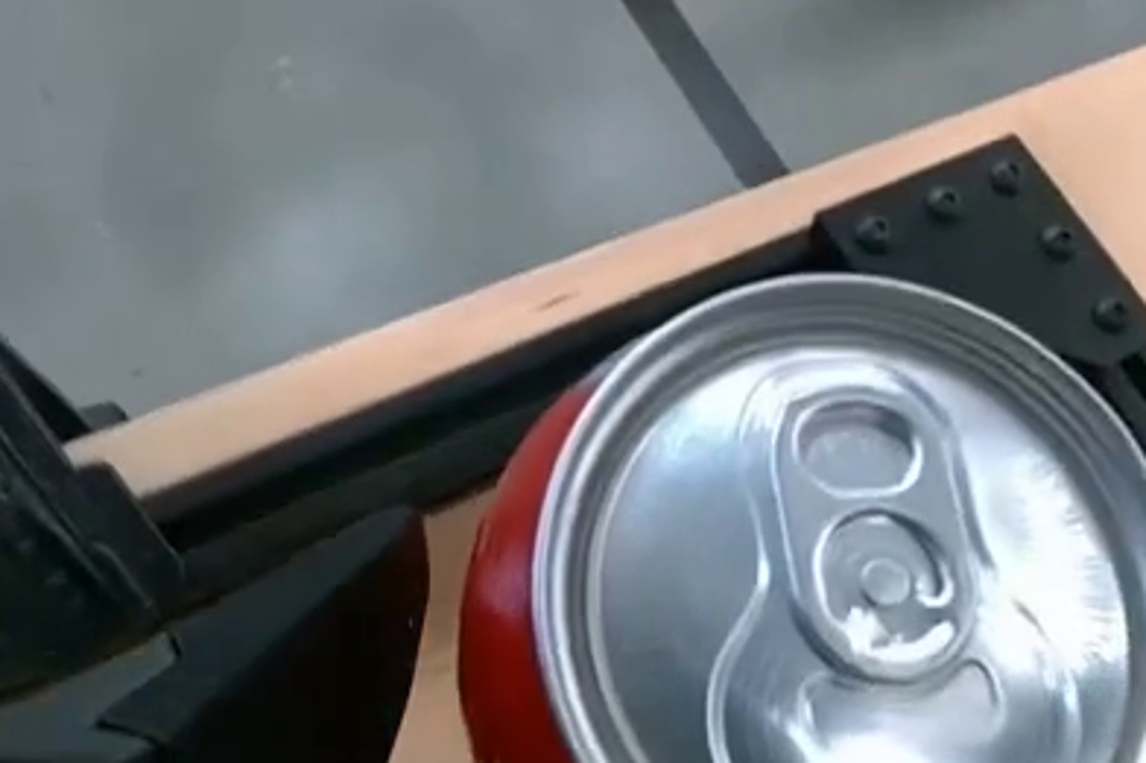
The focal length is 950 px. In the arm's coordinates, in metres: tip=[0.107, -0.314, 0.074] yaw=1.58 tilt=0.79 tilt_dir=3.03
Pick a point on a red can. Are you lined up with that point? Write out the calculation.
Red can: at (869, 577)
Where the gripper would land if lowered vertically: (772, 547)
Offset right in the image ~ 0.001 m
Offset up in the image ~ -0.010 m
Image right, in the arm's axes = (cos(yaw), sin(yaw)) = (cos(1.58), sin(1.58)) = (-0.009, 1.000)
Image up, in the arm's axes = (-sin(yaw), cos(yaw)) = (-1.000, -0.009)
Move = offset right * image right + offset up * image up = 0.001 * (-0.009, 1.000) + (-0.010) * (-1.000, -0.009) = (0.010, 0.001) m
New position = tip + move = (0.107, -0.314) + (0.010, 0.001) = (0.117, -0.313) m
Distance to move = sqrt(0.010**2 + 0.001**2) = 0.010 m
Lined up (within 0.02 m)? 0.010 < 0.02, so yes
